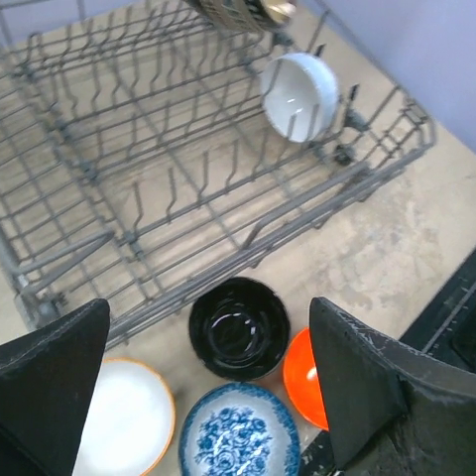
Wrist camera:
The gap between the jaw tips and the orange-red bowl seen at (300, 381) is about 324 mm.
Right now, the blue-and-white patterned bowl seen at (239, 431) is 315 mm from the gripper tips.
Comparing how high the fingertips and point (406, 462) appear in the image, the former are higher.
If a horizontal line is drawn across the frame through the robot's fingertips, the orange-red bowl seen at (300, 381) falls below it.
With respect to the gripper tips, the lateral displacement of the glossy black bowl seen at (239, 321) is 20 mm to the right.
